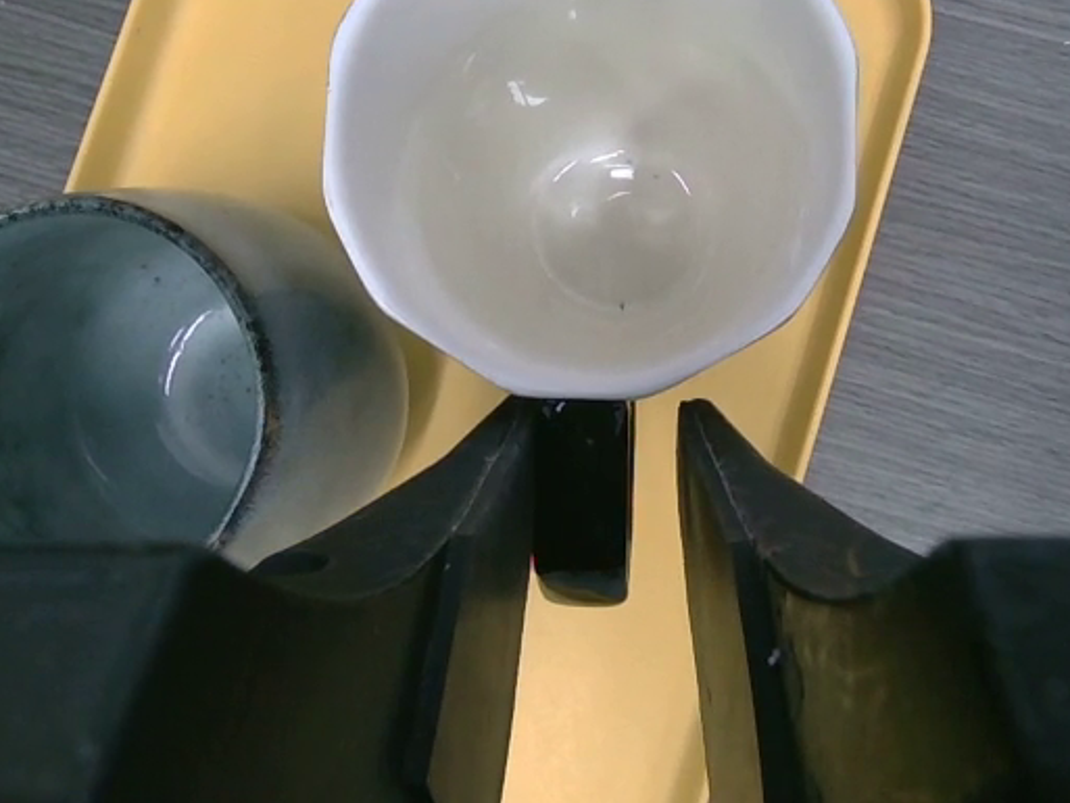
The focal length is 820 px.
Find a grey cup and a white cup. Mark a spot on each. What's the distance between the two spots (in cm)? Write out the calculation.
Grey cup: at (182, 368), depth ≈ 22.6 cm
White cup: at (591, 140), depth ≈ 14.0 cm
Difference in the image plane ≈ 12.5 cm
Depth difference = 22.6 − 14.0 = 8.6 cm
Distance = √(difference in the image plane² + depth difference²) = √(12.5² + 8.6²) = 15.2 cm
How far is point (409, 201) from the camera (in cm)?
11.7
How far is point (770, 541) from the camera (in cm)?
8.1
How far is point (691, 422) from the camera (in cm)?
12.7
